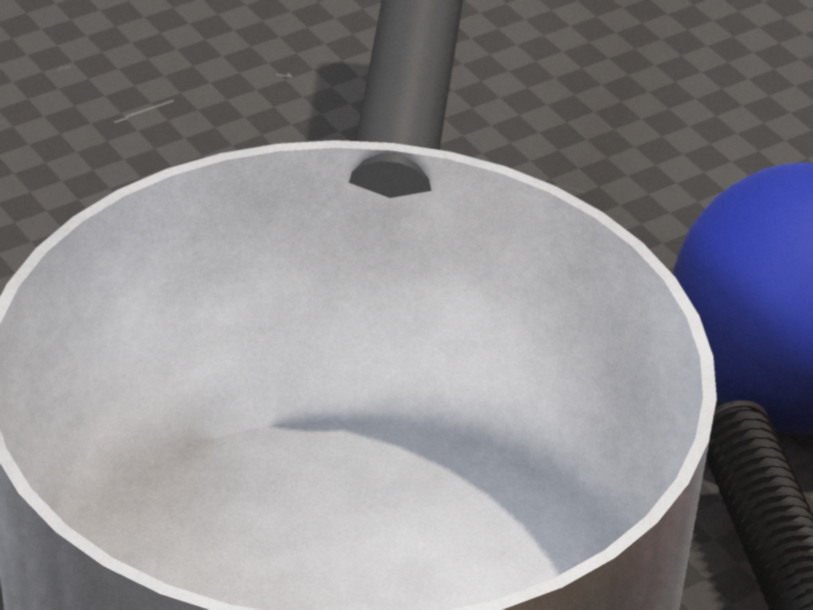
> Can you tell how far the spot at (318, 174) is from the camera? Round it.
28 in.
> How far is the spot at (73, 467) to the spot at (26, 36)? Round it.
9 in.
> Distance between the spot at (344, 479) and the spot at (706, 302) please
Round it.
4 in.
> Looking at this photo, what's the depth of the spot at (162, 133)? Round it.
35 in.
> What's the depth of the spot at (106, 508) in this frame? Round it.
29 in.
